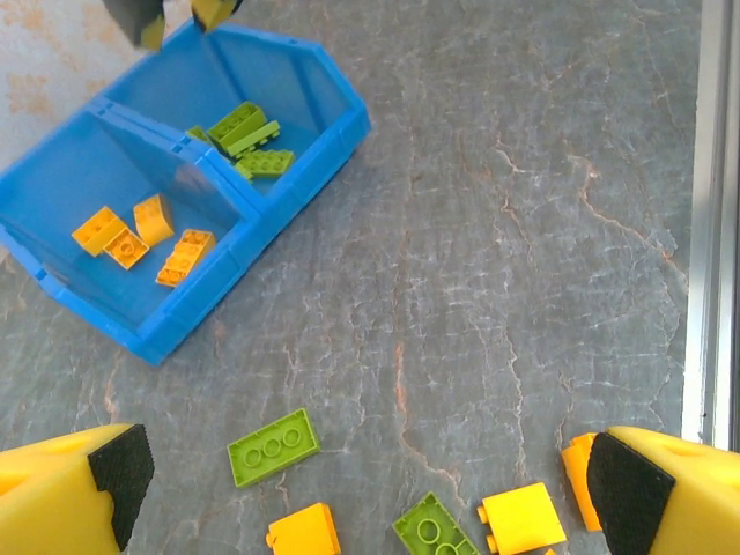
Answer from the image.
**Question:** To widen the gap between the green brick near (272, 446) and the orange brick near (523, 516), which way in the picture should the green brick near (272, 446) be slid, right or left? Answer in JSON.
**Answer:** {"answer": "left"}

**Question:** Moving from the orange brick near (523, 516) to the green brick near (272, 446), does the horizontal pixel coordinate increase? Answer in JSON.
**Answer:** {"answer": "no"}

